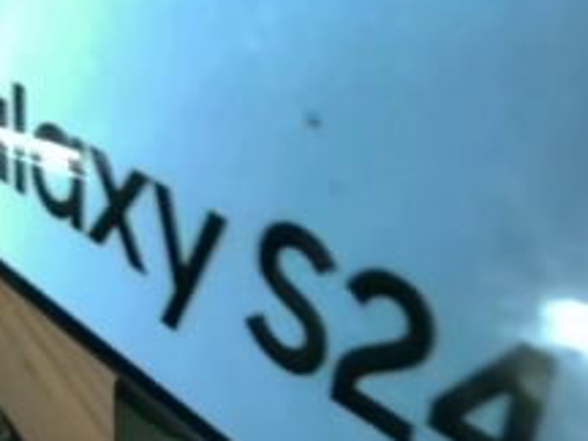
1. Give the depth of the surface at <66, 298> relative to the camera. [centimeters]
6.8
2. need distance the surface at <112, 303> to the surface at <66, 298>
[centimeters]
0.7
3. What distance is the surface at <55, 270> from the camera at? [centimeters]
6.8
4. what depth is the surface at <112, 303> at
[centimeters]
6.3
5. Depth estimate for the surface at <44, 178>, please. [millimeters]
67
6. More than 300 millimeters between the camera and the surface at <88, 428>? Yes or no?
yes
